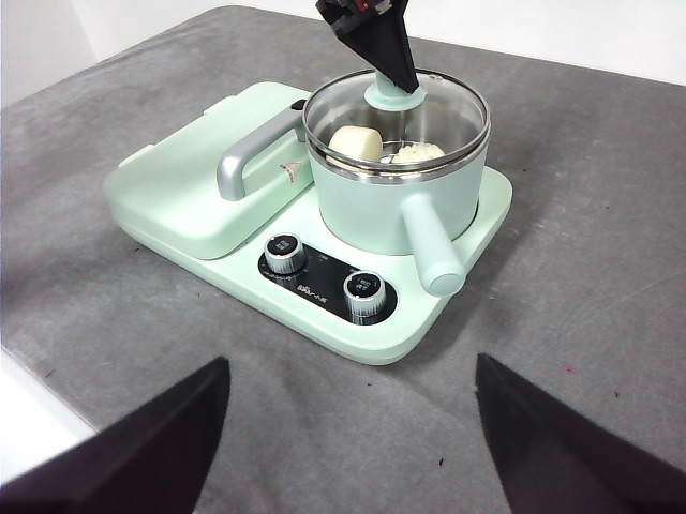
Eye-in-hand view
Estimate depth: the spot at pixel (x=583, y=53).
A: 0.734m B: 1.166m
A
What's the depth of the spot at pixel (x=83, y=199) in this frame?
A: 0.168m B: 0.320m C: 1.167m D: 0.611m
D
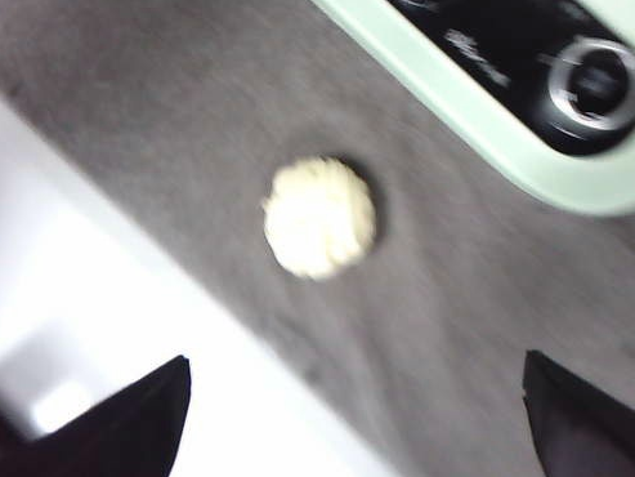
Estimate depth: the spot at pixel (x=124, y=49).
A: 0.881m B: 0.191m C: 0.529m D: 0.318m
D
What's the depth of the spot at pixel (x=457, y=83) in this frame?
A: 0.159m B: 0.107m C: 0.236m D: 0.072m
C
